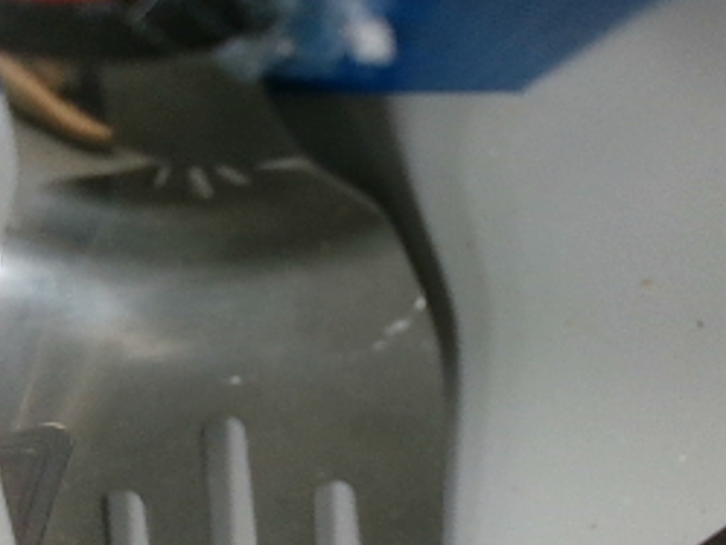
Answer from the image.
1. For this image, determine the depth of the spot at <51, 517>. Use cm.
8cm
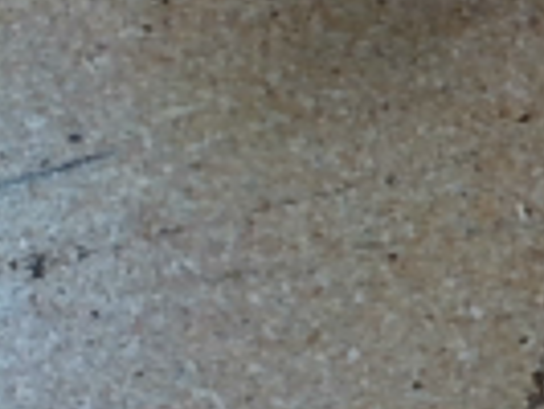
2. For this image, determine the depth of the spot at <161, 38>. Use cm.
19cm
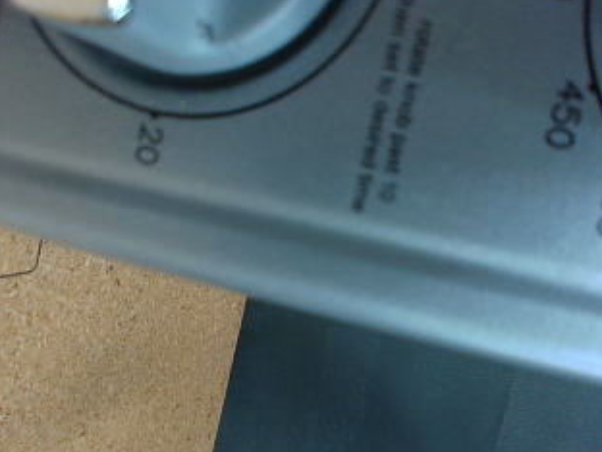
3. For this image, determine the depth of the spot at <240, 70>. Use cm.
6cm
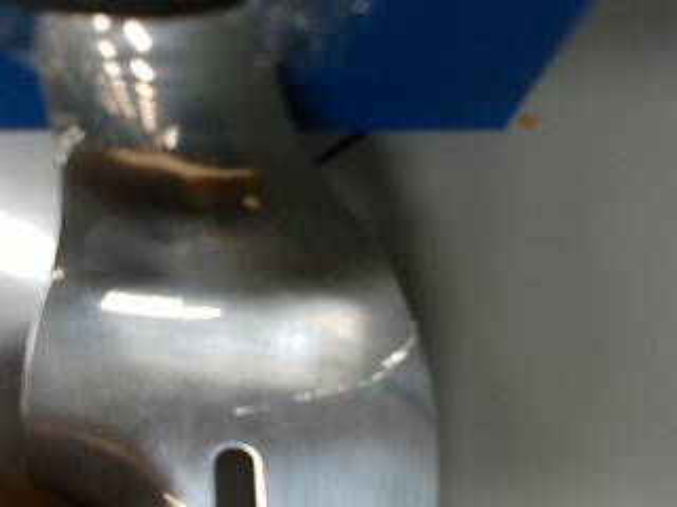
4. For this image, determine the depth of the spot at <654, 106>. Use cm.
10cm
